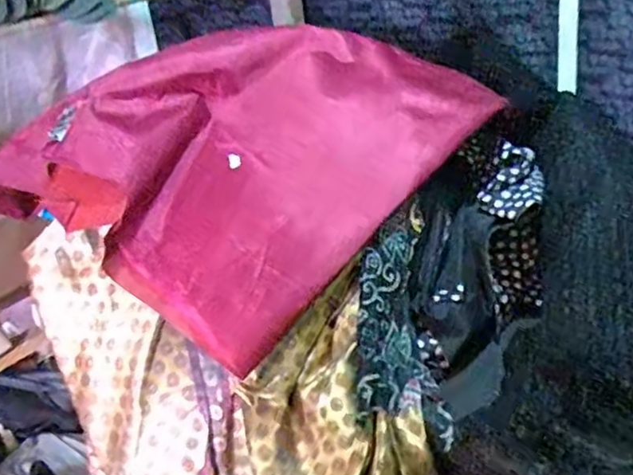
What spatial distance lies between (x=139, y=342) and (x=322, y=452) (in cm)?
23.6

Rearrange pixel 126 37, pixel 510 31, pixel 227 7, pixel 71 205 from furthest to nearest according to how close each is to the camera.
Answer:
pixel 126 37, pixel 227 7, pixel 510 31, pixel 71 205

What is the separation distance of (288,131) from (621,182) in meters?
0.618

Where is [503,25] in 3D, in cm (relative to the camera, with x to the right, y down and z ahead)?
(31.7, -36.0, 102.7)

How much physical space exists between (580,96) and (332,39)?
0.450 meters

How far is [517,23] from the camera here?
101.5 cm

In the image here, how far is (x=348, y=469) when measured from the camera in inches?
25.15

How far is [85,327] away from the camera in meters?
0.701

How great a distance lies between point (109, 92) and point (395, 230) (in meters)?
0.380

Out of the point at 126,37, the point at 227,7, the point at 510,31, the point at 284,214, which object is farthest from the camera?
the point at 126,37

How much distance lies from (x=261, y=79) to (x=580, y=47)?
543 mm

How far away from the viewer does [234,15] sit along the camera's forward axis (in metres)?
1.242

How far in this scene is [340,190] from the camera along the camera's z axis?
721 millimetres

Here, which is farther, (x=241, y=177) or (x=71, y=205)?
(x=241, y=177)

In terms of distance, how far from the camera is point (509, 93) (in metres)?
1.070

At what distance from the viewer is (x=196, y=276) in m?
0.673

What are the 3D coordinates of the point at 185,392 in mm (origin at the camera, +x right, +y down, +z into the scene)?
(-147, 173, 668)

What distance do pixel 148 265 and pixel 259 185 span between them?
165 millimetres

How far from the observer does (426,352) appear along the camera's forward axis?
0.690 m

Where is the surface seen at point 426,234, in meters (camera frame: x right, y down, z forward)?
(0.136, -0.004, 0.751)

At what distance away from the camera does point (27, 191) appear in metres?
0.795

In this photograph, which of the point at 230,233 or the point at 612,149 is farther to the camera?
the point at 612,149

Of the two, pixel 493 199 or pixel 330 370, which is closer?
pixel 330 370
